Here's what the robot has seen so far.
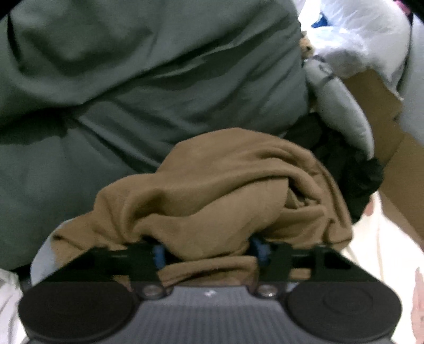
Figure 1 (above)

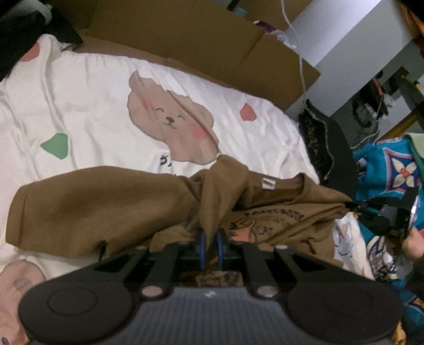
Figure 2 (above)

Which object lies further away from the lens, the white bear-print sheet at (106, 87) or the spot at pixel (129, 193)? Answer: The white bear-print sheet at (106, 87).
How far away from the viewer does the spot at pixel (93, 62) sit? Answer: 11.5 inches.
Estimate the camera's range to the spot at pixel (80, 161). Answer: 8.1 inches.
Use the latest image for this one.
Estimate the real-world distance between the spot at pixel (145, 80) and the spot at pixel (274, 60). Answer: 15.6 inches.
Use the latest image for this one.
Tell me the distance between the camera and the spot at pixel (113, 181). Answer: 6.3 inches.
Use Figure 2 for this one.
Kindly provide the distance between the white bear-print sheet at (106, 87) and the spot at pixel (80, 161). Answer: 6.6 inches.
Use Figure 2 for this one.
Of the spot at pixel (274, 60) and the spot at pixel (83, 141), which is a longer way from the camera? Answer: The spot at pixel (274, 60).
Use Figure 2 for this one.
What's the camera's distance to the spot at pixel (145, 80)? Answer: 13.3 inches.
